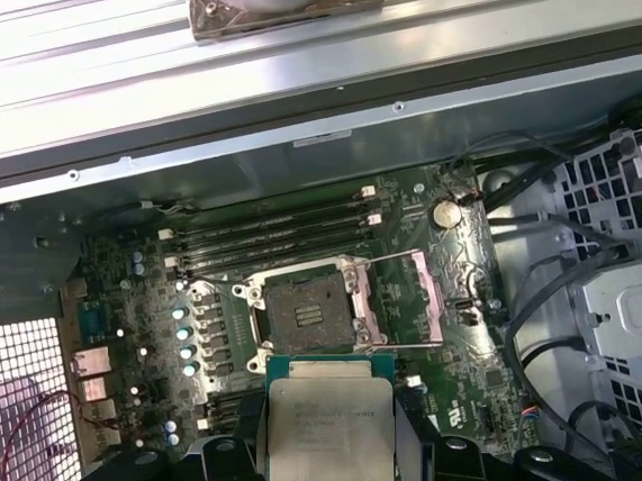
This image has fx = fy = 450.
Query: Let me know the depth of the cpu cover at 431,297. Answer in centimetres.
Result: Looking through the camera, the cpu cover at 431,297 is about 32.4 centimetres away.
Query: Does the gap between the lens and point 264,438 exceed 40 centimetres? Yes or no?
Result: no
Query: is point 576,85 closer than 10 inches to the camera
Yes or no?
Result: yes
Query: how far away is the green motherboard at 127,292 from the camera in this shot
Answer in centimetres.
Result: In camera coordinates, the green motherboard at 127,292 has a depth of 32.4 centimetres.
